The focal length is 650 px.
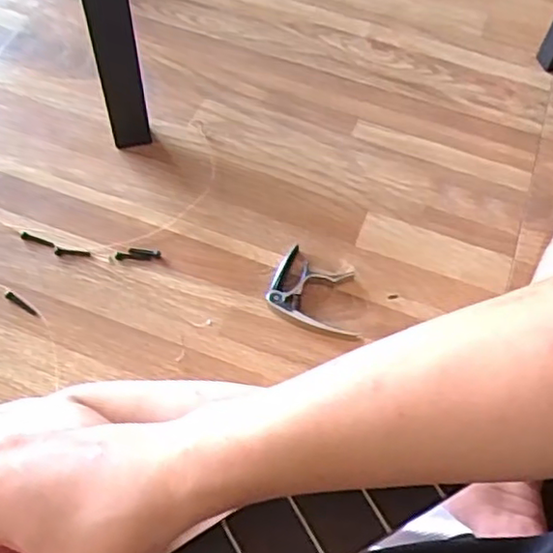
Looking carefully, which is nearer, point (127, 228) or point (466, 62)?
point (127, 228)

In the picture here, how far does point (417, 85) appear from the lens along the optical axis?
731 millimetres

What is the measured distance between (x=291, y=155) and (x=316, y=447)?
1.492ft

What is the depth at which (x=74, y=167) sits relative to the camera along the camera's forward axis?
642mm

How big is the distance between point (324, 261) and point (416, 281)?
0.282 ft

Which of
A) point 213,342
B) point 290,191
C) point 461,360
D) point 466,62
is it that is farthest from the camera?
point 466,62

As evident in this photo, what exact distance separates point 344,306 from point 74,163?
302mm

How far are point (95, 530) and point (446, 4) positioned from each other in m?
0.76

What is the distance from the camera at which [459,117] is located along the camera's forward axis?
0.71 metres

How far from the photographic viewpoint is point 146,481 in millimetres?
255

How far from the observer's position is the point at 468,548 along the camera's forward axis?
340 mm

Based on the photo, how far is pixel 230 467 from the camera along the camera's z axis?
0.829 ft

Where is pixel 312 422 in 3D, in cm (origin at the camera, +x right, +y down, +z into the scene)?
(1.4, 5.7, 25.4)

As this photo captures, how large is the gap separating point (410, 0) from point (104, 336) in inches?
22.17

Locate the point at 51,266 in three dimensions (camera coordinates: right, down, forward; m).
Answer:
(-0.202, -0.009, 0.584)

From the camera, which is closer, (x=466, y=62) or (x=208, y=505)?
(x=208, y=505)

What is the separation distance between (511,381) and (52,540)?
0.19 metres

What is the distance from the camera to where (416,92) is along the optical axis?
725mm

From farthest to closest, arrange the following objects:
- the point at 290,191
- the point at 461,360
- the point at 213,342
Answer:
the point at 290,191 > the point at 213,342 > the point at 461,360

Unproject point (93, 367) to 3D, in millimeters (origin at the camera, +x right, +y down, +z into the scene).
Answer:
(-151, 76, 535)

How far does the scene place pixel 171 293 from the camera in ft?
1.89

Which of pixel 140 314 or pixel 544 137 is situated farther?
pixel 544 137

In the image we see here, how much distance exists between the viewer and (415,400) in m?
0.25
